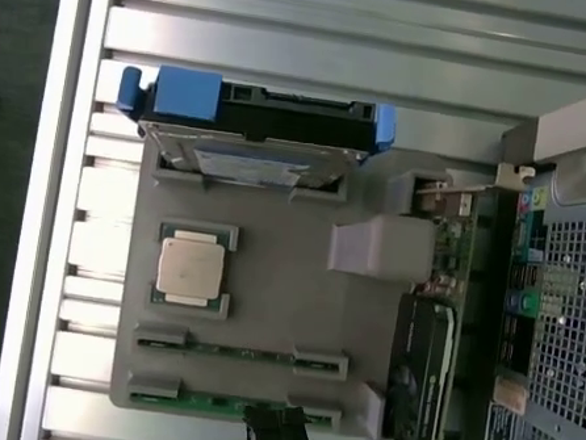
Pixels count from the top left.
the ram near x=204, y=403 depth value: 34.2 cm.
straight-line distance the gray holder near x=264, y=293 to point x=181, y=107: 18.2 cm.
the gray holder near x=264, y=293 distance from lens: 36.4 cm.
